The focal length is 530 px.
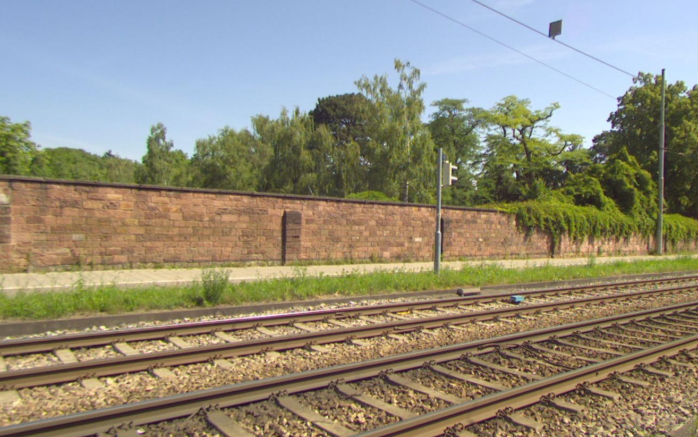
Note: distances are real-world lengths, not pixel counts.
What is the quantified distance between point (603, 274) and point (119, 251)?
551 inches

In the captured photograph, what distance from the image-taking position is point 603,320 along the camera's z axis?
329 inches

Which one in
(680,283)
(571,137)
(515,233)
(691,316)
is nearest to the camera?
(691,316)

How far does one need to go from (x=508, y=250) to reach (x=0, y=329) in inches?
768

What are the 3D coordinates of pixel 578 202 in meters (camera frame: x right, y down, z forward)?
(12.86, -0.85, 28.98)

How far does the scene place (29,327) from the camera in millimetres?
6951

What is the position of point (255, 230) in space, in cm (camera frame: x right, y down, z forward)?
(-270, 33, 1541)

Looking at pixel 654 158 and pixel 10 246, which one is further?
pixel 654 158

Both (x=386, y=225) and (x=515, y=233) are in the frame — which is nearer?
(x=386, y=225)

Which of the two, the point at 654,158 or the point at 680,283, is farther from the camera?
the point at 654,158

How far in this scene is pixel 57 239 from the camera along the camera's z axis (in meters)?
12.4

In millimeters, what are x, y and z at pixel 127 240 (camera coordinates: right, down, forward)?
(-5464, 523, 13354)

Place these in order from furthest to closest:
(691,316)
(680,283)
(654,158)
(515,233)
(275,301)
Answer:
(654,158) > (515,233) > (680,283) > (691,316) > (275,301)

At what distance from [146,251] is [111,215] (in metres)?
1.17

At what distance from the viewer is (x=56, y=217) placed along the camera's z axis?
1245 cm

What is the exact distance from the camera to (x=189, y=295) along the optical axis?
8.77m

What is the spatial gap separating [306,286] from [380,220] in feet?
28.0

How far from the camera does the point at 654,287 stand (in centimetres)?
1502

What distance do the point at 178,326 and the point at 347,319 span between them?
9.30 ft

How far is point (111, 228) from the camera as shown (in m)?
13.1

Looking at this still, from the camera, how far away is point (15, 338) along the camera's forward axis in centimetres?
678

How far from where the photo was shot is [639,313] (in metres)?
9.15

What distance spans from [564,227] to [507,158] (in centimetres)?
2241
